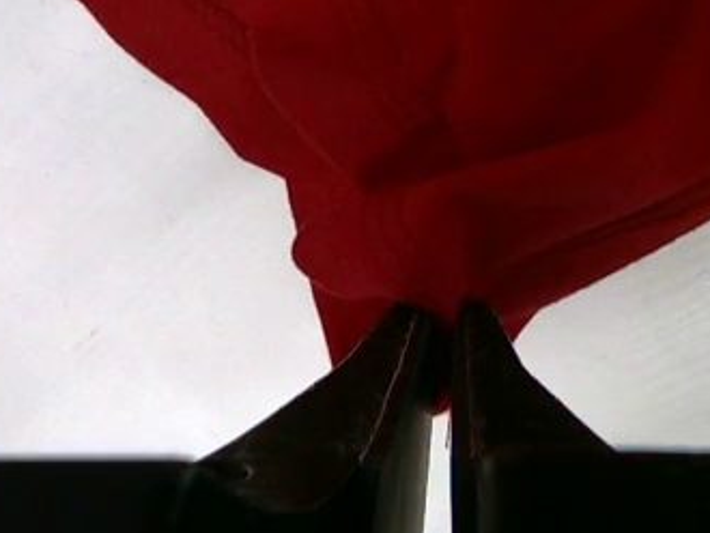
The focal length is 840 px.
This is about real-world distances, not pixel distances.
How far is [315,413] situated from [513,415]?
2.2cm

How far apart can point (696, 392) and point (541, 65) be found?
99mm

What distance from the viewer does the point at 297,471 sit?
3.00 inches

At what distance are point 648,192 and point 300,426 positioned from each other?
83 mm

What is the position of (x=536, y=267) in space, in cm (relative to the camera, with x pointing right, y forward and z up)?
(3.4, 15.6, 0.0)

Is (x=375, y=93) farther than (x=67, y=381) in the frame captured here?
No

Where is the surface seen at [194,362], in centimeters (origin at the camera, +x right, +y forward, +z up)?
(-4.1, 23.3, -2.5)

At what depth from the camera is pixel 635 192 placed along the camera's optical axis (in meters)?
0.144

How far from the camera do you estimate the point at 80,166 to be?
0.197 metres

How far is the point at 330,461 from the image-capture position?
0.080 meters

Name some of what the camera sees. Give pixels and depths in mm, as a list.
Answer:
- pinched red cloth (508, 9): 139 mm

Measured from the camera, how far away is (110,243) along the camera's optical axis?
0.211 m

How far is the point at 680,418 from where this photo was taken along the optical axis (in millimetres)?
203

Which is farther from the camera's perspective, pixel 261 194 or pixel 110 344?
pixel 110 344

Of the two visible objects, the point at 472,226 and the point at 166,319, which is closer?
the point at 472,226

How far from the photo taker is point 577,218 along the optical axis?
5.87 inches

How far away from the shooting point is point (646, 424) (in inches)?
8.15

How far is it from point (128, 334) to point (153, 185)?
0.173 ft
